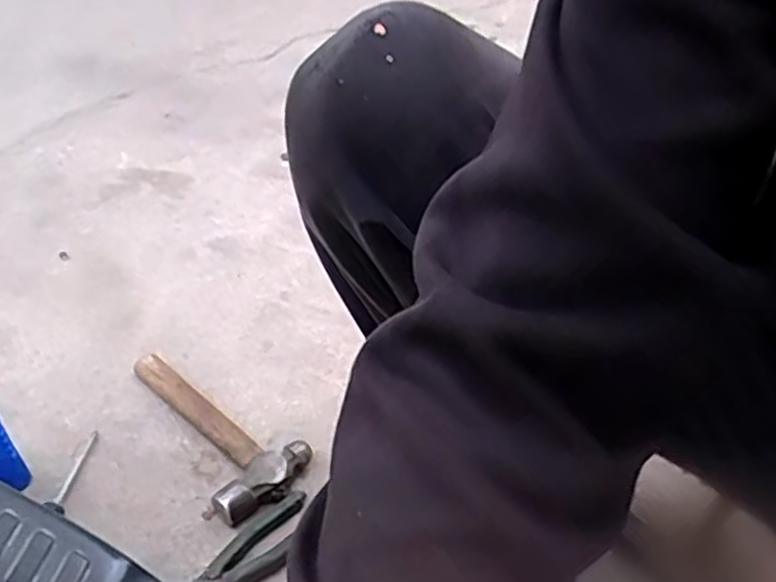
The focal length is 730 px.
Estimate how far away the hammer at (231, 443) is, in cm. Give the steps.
Edges: (134, 364), (307, 466)
Physical span across the line of sight ≈ 21.4 cm
Span in pixels = √((307 − 134)² + (466 − 364)²) = 201 px
Depth = focal length × physical span / span in pixels = 730 × 21.4 / 201 = 77.7 cm
